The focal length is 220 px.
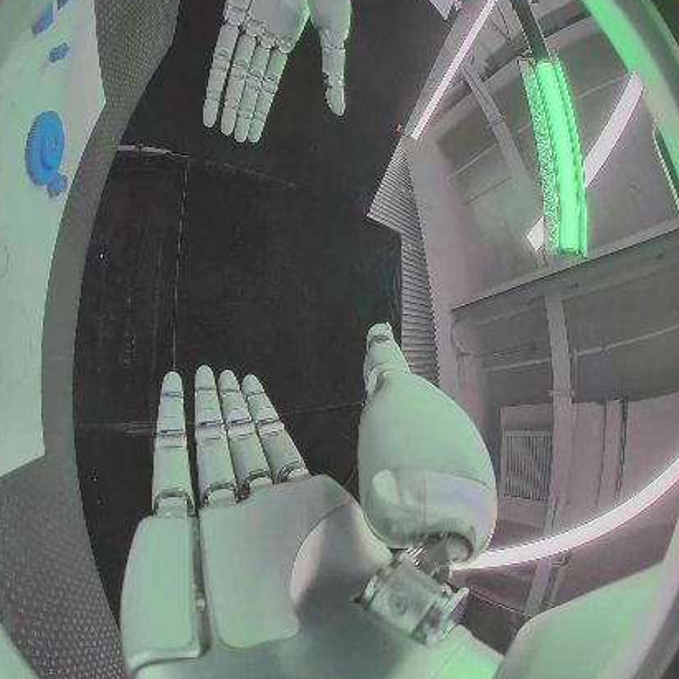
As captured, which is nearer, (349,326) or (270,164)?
(270,164)

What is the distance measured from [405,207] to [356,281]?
3.105 feet

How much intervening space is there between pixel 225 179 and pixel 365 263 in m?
0.766

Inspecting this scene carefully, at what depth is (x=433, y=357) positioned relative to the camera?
172.9cm

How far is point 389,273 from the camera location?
129.6 cm

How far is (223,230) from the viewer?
727mm

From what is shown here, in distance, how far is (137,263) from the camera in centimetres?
54.3

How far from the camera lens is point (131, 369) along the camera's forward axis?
529 millimetres

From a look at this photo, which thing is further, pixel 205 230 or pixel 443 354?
pixel 443 354

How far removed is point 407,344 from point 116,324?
156.3cm

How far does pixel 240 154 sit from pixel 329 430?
1.017m

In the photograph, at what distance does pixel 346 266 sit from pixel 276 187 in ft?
1.467

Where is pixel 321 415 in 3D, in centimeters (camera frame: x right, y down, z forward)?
(-7.6, 26.4, 93.6)

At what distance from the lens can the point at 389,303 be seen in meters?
1.273

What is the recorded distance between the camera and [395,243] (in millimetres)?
1372

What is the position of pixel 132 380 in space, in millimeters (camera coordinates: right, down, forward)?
(-684, 108, 529)

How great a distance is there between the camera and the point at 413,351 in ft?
5.091

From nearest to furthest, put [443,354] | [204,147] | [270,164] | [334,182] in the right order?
[204,147], [270,164], [334,182], [443,354]

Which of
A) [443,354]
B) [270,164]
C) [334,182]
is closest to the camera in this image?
[270,164]

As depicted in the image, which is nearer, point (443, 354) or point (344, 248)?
point (344, 248)

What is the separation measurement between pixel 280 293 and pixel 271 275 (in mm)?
68

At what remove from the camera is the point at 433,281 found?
5.971ft

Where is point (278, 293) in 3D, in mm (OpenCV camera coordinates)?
(-243, -149, 857)
